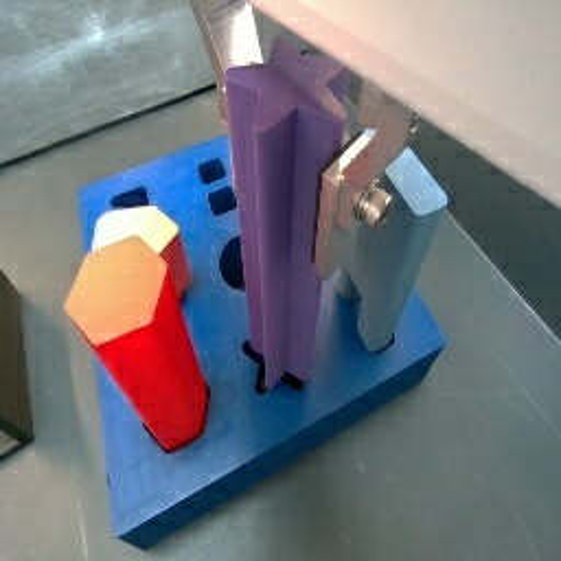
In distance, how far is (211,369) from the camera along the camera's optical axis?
231 millimetres

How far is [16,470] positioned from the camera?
0.818ft

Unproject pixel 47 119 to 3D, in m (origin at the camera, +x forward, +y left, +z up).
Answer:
(0.404, 0.271, 0.144)

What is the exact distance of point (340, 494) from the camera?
0.242 metres

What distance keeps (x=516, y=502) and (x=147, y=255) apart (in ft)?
0.901

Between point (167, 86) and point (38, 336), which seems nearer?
point (38, 336)

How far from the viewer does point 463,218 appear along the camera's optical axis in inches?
13.76

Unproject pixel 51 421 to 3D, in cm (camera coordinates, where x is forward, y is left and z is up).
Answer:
(26.5, 17.4, -8.3)

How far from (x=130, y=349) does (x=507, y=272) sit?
33.8cm

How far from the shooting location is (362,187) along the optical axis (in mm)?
114

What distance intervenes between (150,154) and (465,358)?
14.57 inches

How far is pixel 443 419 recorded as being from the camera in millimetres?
266

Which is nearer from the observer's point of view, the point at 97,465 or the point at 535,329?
the point at 97,465

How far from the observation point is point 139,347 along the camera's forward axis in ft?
0.446

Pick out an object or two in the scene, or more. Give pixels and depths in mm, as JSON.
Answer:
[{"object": "blue board", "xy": [220, 450], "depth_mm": 208}]

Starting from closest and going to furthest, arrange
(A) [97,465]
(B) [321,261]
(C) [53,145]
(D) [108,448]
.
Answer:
1. (B) [321,261]
2. (D) [108,448]
3. (A) [97,465]
4. (C) [53,145]

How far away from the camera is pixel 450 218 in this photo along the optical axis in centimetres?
36.1

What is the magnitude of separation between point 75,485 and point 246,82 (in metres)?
0.246
